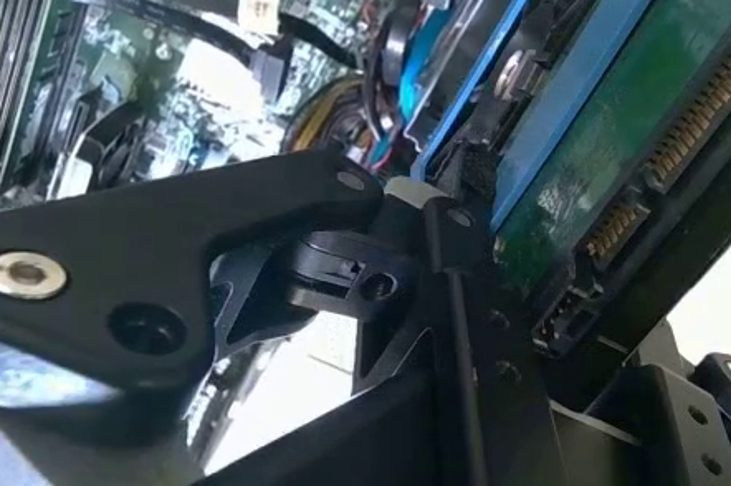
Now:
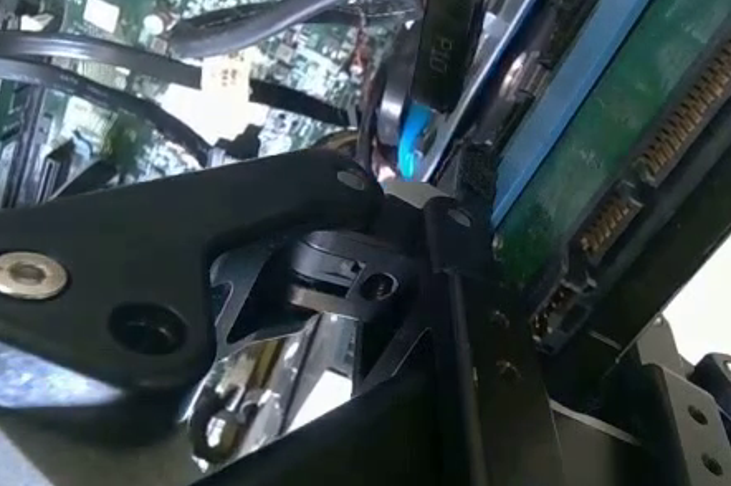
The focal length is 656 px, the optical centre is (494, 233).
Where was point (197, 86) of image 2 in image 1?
[234, 16]
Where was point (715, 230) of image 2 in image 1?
on the gripper
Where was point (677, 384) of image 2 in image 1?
on the gripper
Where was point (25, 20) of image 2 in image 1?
out of view
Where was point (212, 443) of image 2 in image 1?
[217, 373]
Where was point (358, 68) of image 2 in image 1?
[364, 25]
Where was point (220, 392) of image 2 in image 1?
hidden
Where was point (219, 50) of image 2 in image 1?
out of view
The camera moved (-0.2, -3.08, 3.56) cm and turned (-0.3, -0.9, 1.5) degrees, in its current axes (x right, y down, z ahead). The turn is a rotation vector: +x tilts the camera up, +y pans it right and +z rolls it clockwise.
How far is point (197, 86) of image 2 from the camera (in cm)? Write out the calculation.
In image 1: (234, 16)
Lens distortion: small
With the camera's turn undone = (234, 16) rotated by (0.3, 0.9, -1.5) degrees = (240, 20)
Parallax in y = 20 - 86 = -66 px
Pixels from centre = 20 - 233 = -213 px
Depth = (focal length × move down - pixels from centre × move ahead) / parallax = (656 × (-3.08) - (-213) × 3.56) / (-66) = (-2020.48 - (-758.28)) / (-66) = -1262.2 / (-66) = 19.1 cm
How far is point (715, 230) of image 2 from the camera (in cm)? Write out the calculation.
In image 1: it moves with the camera, so can't triangulate
Depth ≈ 9.7 cm
